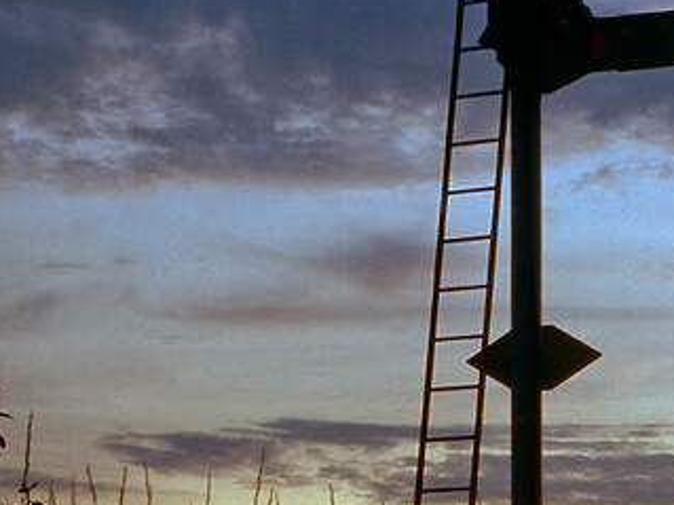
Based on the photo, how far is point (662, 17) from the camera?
8.76 m

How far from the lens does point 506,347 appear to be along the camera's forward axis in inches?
348

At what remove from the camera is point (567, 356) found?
28.3 ft

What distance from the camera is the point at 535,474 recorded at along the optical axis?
868 cm
